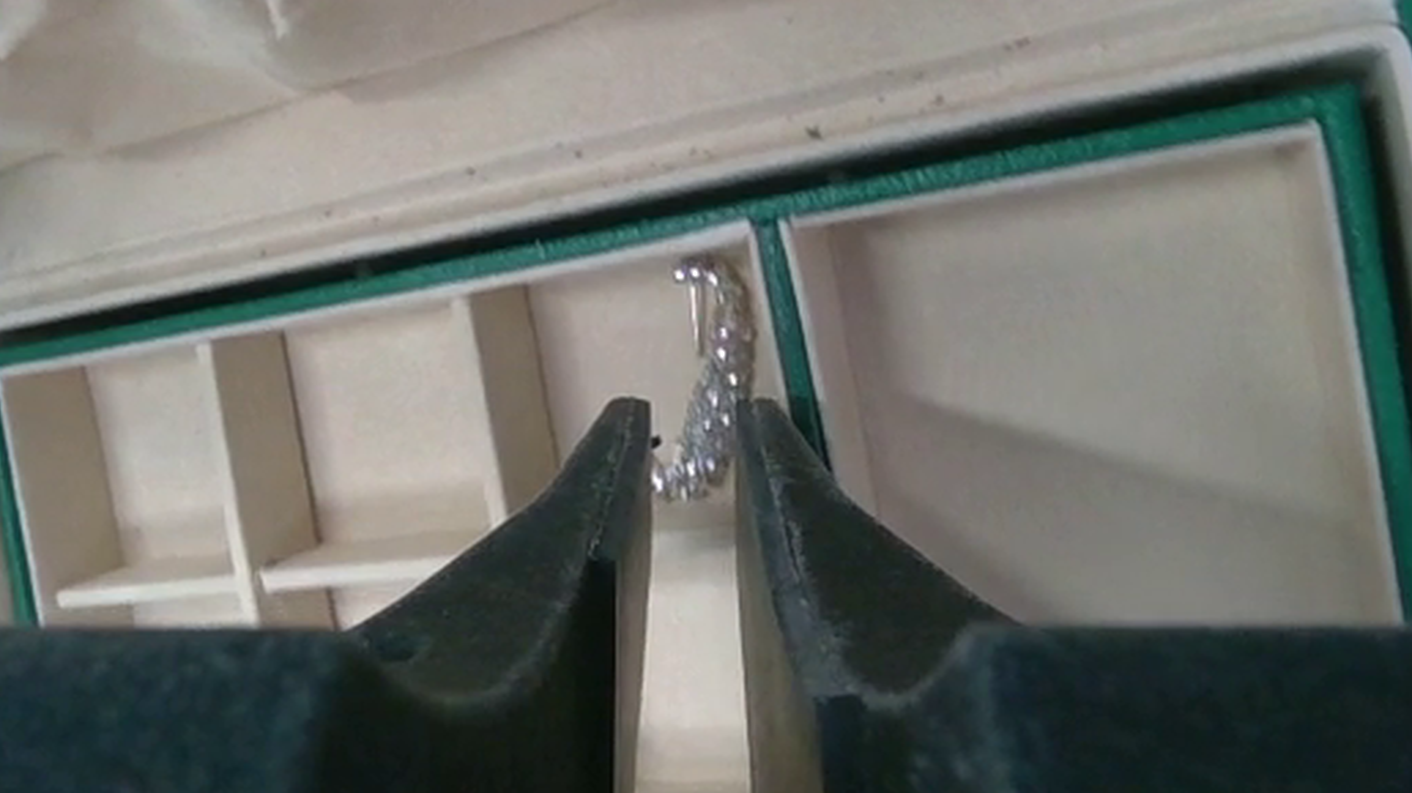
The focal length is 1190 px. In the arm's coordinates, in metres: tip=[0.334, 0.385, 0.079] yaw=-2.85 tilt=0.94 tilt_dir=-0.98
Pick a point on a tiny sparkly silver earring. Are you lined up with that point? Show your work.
Tiny sparkly silver earring: at (685, 474)
Spot straight below the gripper: (834, 381)
Offset right in the picture ≈ -0.009 m
Offset up in the picture ≈ -0.010 m
Picture right, in the arm's axes = (cos(yaw), sin(yaw)) = (cos(-2.85), sin(-2.85)) = (-0.958, -0.287)
Picture up, in the arm's axes = (-sin(yaw), cos(yaw)) = (0.287, -0.958)
Move = offset right × picture right + offset up × picture up = -0.009 × (-0.958, -0.287) + (-0.010) × (0.287, -0.958) = (0.006, 0.012) m
New position = tip + move = (0.334, 0.385) + (0.006, 0.012) = (0.340, 0.397) m
Distance to move = √(0.006² + 0.012²) = 0.013 m
Lined up (within 0.02 m)? 0.013 < 0.02, so yes
